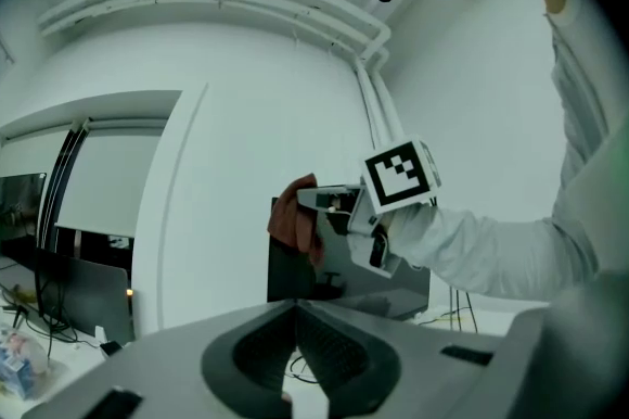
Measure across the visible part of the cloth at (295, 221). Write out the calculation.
Actual size ~ 8.2 cm
Endpoints: (268, 224), (315, 220)
Size in pixels = sqrt((315 - 268)**2 + (224 - 220)**2) = 47 px
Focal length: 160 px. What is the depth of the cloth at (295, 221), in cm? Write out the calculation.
Distance = focal length * actual size / size in pixels = 160 * 8.2 / 47 = 27.9 cm
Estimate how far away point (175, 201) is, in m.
0.502
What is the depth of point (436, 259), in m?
0.141
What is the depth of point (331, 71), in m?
0.975
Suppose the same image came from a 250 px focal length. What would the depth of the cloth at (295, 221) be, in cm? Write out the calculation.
Distance = focal length * actual size / size in pixels = 250 * 8.2 / 47 = 43.6 cm
